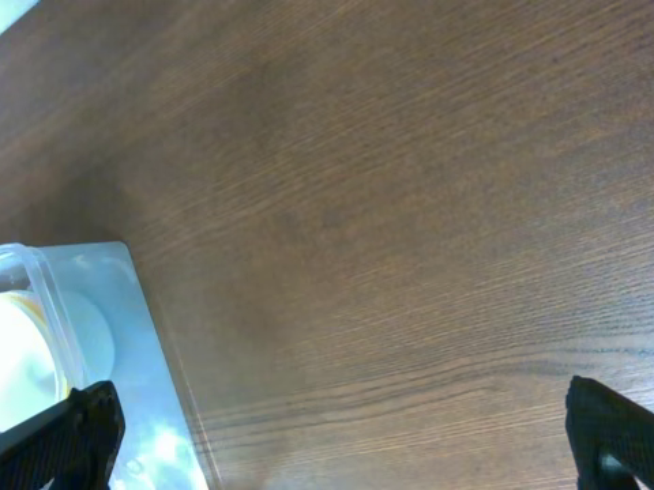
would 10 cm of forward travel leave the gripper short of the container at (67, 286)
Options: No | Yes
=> Yes
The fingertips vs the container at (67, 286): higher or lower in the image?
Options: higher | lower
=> lower
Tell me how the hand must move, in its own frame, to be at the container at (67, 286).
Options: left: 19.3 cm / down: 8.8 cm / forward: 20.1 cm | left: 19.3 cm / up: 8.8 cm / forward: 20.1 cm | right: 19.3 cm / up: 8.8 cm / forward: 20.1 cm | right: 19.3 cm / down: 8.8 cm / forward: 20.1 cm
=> left: 19.3 cm / down: 8.8 cm / forward: 20.1 cm
